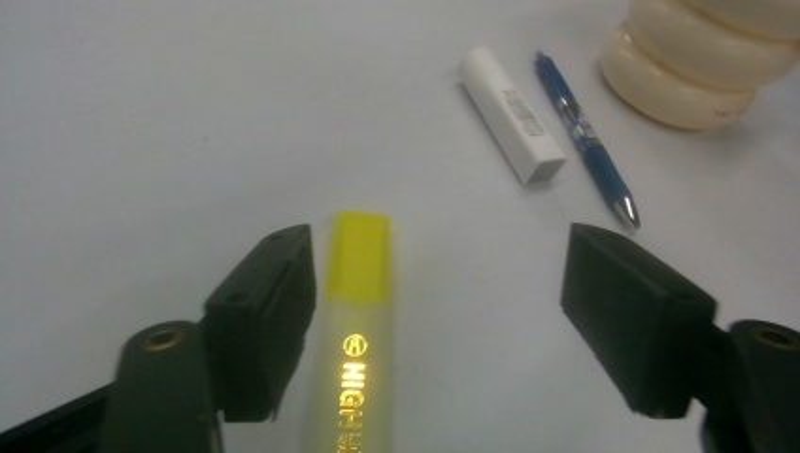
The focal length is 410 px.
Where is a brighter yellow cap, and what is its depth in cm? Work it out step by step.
Position in the image: (359, 267)
Edges: (331, 257), (389, 257)
Size in the image = 389 − 331 = 58 px
True size ≈ 2.3 cm
Distance = focal length × true size / size in the image = 410 × 2.3 / 58 = 16.3 cm
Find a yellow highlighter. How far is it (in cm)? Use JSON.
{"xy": [351, 399], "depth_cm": 13.0}
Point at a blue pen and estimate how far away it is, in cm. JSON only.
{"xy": [593, 151], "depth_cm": 22.7}
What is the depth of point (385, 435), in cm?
13.4
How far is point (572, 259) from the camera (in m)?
0.10
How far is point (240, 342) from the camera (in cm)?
6.7
